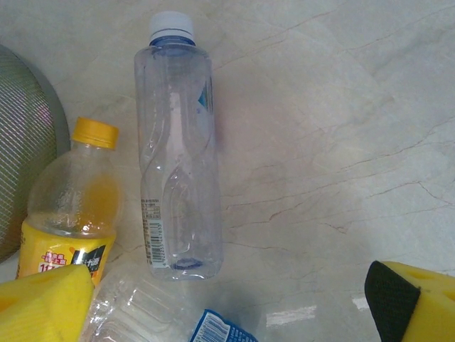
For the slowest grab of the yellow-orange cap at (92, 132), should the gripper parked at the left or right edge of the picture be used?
right
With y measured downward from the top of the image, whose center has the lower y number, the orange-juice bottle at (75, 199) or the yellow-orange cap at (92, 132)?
the yellow-orange cap
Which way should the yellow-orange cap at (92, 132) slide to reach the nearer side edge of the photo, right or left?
left
